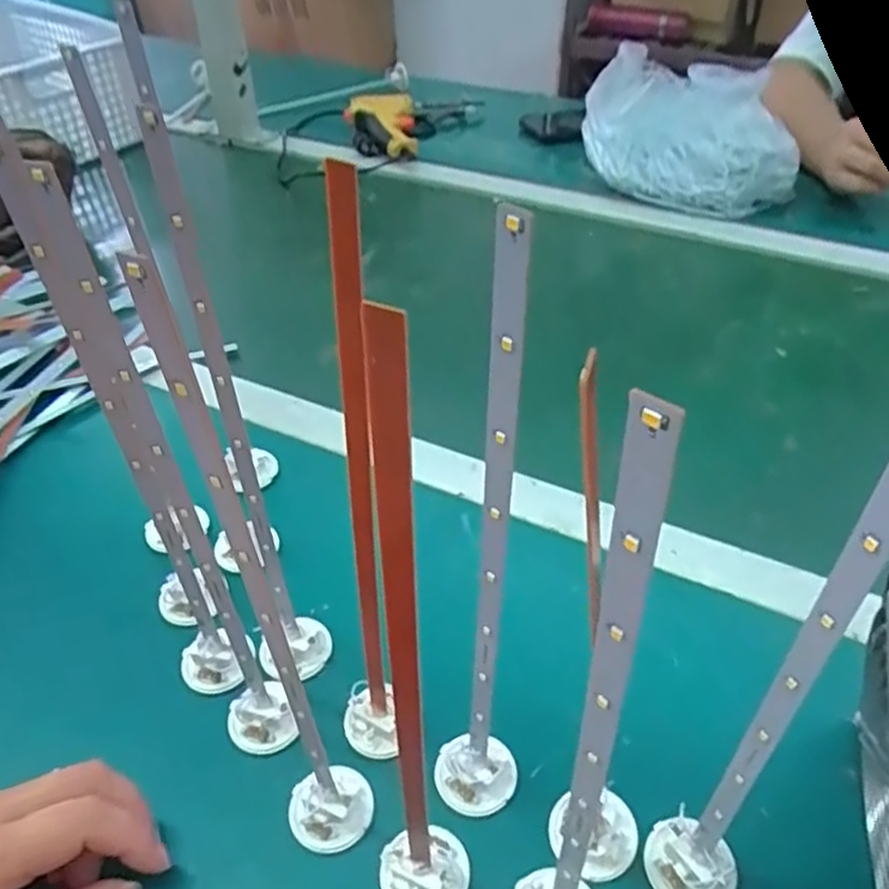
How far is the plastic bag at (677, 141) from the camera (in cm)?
82.7
